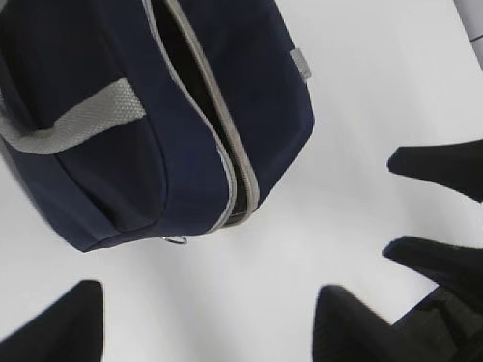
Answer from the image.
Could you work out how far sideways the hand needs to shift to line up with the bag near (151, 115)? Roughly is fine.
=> That's 3 centimetres to the left.
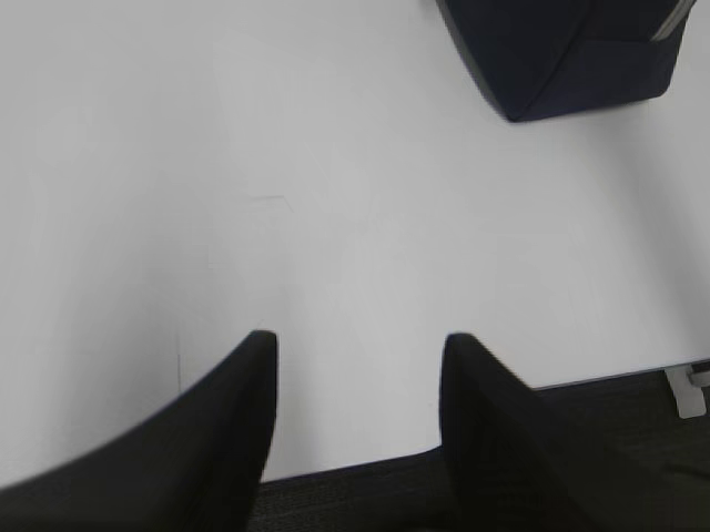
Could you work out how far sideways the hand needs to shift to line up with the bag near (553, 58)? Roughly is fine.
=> That's 14 centimetres to the right.
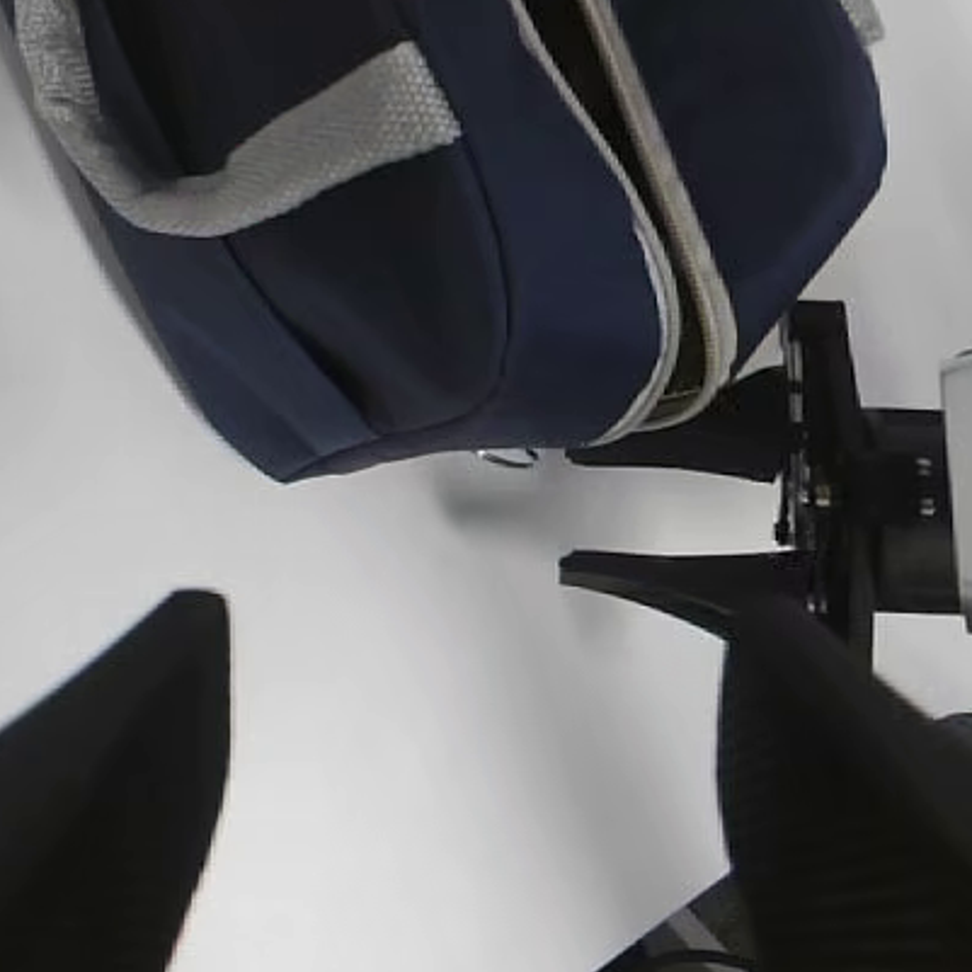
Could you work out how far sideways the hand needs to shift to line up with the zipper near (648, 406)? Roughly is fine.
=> That's 4 centimetres to the right.
